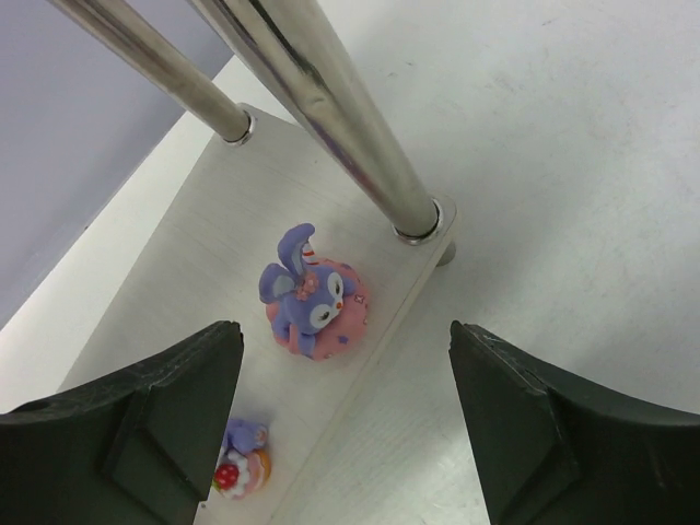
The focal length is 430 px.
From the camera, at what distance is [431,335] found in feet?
0.962

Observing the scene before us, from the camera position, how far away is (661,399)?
0.235m

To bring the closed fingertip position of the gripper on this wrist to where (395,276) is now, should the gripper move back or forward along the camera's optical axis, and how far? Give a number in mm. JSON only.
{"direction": "forward", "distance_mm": 95}

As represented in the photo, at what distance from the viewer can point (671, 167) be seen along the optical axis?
0.263 meters

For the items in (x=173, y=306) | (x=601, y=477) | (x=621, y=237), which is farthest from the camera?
(x=173, y=306)

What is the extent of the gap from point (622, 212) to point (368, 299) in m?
0.171

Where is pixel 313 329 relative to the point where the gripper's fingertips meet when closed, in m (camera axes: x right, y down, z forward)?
(-0.014, 0.015, 0.061)

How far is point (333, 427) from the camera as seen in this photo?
24.4cm

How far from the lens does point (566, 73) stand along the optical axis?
30.4 cm

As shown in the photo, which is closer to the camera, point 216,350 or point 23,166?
point 216,350

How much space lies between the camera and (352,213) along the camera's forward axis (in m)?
0.265

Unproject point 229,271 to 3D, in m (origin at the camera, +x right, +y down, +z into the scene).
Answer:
(-0.080, 0.007, 0.291)

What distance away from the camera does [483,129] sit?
31.7 cm

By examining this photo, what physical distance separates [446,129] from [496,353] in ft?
0.839

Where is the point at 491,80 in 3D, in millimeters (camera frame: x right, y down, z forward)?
(110, -138, 326)

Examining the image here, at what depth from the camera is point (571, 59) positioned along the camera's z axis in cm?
30.6

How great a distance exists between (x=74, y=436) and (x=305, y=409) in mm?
193

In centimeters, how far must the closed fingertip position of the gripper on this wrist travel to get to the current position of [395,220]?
9.0

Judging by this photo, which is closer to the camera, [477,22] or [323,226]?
[323,226]

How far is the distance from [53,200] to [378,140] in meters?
0.424

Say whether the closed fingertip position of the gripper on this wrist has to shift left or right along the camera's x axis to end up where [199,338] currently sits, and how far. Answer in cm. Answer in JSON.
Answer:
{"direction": "left", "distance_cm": 3.9}

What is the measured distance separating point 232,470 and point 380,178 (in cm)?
16.8

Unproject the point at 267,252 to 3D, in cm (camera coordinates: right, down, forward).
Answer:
(-5.3, -0.6, 28.3)

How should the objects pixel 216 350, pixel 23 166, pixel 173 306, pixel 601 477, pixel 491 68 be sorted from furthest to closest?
pixel 23 166 → pixel 491 68 → pixel 173 306 → pixel 216 350 → pixel 601 477

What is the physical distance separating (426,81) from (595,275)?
0.197m

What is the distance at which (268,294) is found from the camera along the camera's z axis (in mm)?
179
